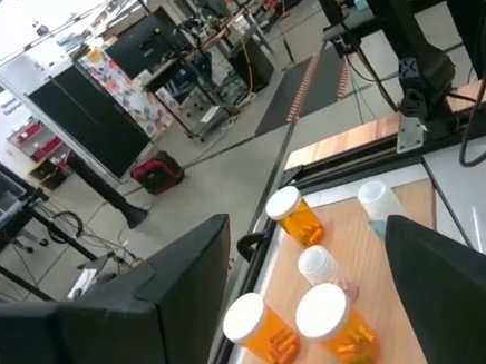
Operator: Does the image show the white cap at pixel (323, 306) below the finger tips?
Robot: Yes.
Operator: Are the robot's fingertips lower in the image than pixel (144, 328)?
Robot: No.
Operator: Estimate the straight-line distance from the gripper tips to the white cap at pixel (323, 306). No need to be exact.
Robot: Right now, the white cap at pixel (323, 306) is 19 centimetres from the gripper tips.
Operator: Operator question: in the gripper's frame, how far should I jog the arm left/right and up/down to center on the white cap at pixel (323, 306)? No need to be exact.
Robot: To center the white cap at pixel (323, 306) on the tool axis, the gripper moves 3 centimetres right and 14 centimetres down.
